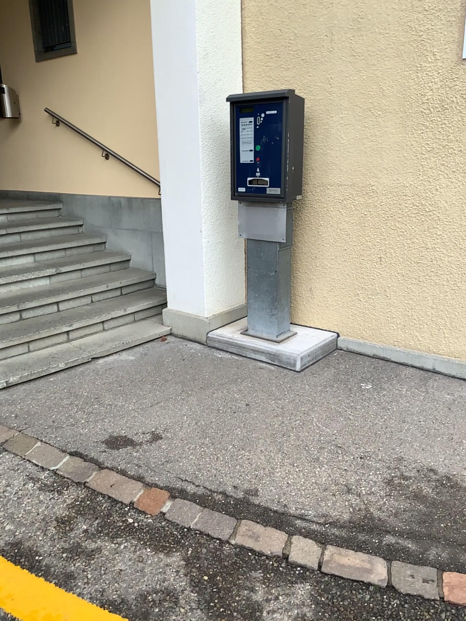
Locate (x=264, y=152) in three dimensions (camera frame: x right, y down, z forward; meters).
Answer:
(0.21, -0.99, 3.40)

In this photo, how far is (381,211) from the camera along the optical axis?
3459 mm

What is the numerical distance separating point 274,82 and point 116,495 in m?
2.94

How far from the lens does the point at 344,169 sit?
11.6 ft

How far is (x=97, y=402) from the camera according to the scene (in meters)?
3.05

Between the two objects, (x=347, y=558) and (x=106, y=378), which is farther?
(x=106, y=378)

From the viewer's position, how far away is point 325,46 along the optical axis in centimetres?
344

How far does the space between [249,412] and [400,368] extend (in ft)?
3.95

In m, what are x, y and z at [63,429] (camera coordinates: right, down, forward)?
(-0.91, 0.68, 2.77)

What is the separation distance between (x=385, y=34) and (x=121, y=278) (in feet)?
9.18

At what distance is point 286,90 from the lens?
3.59 metres

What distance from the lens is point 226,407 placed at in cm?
300

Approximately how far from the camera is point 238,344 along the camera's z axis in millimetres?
3752

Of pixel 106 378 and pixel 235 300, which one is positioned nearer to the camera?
pixel 106 378

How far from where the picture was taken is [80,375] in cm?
337

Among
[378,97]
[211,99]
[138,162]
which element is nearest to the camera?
[378,97]

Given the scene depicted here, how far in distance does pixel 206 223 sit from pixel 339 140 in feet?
3.57

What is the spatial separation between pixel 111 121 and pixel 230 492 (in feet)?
12.0

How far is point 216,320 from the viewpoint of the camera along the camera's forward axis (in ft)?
13.3

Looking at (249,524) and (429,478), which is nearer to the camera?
(249,524)

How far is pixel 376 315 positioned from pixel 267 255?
35.0 inches

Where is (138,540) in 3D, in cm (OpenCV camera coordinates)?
(-37, 94, 203)

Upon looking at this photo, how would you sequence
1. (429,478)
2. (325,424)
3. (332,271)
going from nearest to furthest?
(429,478)
(325,424)
(332,271)
